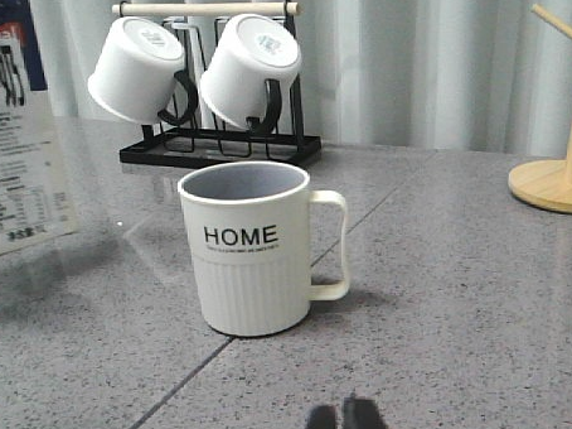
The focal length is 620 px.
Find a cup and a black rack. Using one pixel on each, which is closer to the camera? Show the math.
Cup: pixel (246, 207), depth ≈ 35.9 cm
Black rack: pixel (192, 146), depth ≈ 80.0 cm
Depths: 35.9 < 80.0
Answer: cup
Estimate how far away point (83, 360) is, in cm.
39.2
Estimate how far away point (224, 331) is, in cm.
40.9
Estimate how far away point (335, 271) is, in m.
0.491
